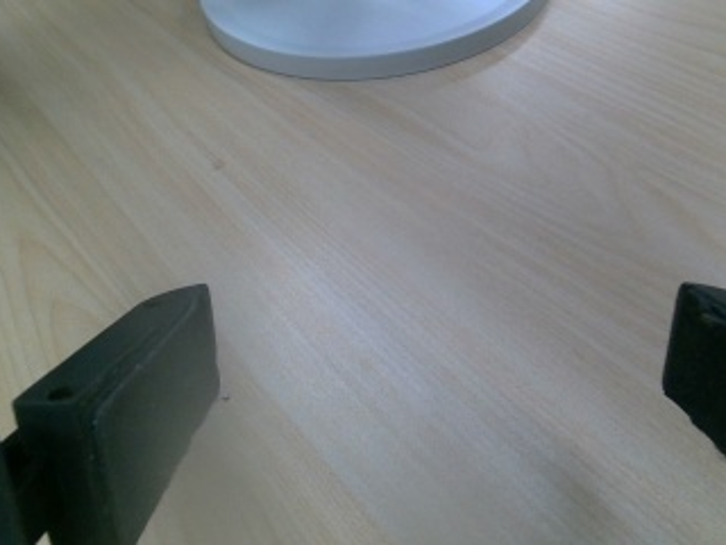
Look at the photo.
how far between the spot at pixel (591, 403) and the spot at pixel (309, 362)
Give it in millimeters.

85 millimeters.

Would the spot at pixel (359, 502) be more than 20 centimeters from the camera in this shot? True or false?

False.

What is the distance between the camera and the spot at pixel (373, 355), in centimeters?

15.6 centimeters.

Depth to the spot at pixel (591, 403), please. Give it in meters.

0.137 meters.

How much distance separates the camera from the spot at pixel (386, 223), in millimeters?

186 millimeters.

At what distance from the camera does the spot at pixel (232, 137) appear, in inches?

9.0 inches.

